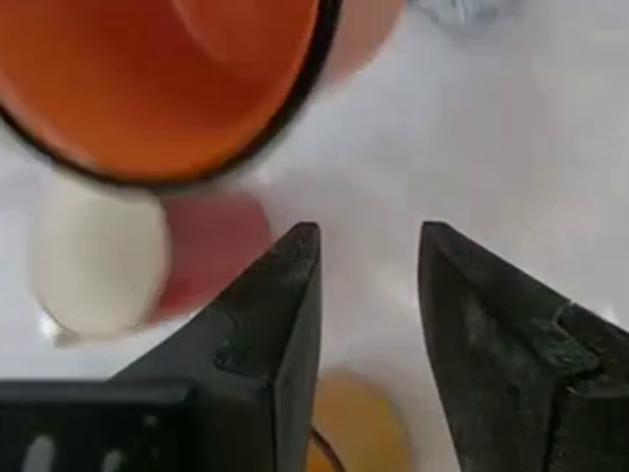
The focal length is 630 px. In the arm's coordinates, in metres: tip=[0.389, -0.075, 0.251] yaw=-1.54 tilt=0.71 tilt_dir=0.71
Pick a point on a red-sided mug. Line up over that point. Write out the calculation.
Red-sided mug: at (113, 261)
Where the gripper would land: (570, 264)
Error right in the image ≈ -0.197 m
Error up in the image ≈ 0.002 m
Image right, in the arm's axes = (cos(yaw), sin(yaw)) = (cos(-1.54), sin(-1.54)) = (0.031, -1.000)
Image up, in the arm's axes = (-sin(yaw), cos(yaw)) = (1.000, 0.031)
Move = error right * image right + error up * image up = -0.197 * (0.031, -1.000) + 0.002 * (1.000, 0.031) = (-0.004, 0.197) m
New position = tip + move = (0.389, -0.075) + (-0.004, 0.197) = (0.385, 0.122) m
Distance to move = sqrt((-0.004)^2 + 0.197^2) = 0.197 m
Already lined up (within 0.02 m)? 0.197 >= 0.02, so no
